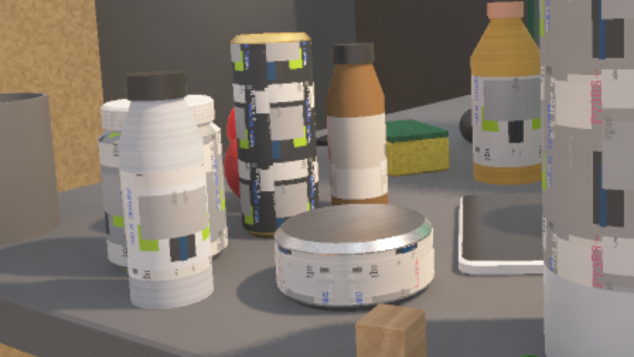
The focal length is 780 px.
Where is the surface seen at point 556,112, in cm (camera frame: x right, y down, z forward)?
(9.3, -2.5, 29.3)

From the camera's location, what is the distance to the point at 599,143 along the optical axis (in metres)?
0.278

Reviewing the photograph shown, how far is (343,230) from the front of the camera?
0.409 metres

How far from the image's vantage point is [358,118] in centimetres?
54.3

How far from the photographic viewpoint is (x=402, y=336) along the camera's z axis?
0.315m

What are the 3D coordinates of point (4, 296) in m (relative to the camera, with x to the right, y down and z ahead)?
(-0.169, 0.063, 0.457)

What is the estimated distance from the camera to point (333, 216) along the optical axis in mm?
438

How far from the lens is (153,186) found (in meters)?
0.404

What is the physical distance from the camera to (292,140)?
51.1 cm

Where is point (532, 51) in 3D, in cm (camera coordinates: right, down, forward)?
(17.6, -10.3, 61.5)

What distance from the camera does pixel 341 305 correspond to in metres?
0.390

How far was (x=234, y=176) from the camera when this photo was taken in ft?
1.950
